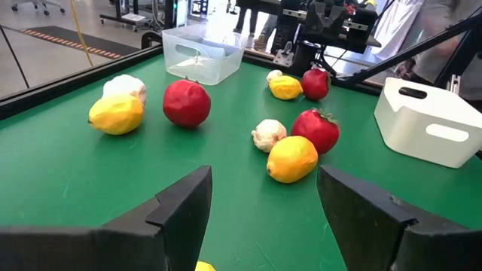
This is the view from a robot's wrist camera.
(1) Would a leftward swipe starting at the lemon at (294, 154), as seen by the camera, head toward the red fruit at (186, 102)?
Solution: Yes
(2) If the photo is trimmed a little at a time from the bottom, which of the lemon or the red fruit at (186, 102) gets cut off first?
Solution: The lemon
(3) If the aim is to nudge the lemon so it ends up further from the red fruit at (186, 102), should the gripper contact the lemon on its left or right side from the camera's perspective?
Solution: Left
